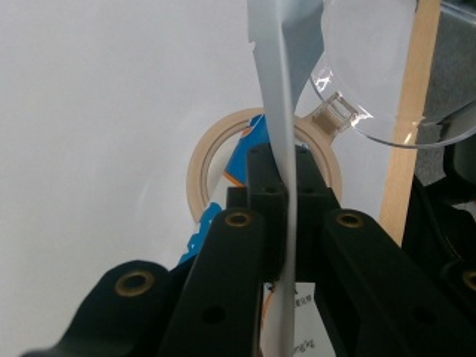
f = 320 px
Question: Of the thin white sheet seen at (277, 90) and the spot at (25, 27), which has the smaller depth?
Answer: Closer: the thin white sheet seen at (277, 90)

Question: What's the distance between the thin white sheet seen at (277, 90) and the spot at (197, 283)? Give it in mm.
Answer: They're about 61 millimeters apart.

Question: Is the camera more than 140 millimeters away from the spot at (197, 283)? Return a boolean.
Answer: False

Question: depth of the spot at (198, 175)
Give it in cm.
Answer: Estimated at 15.8 centimeters.

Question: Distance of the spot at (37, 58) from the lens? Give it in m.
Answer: Depth: 0.251 meters.

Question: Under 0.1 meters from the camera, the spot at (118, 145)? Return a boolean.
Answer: False

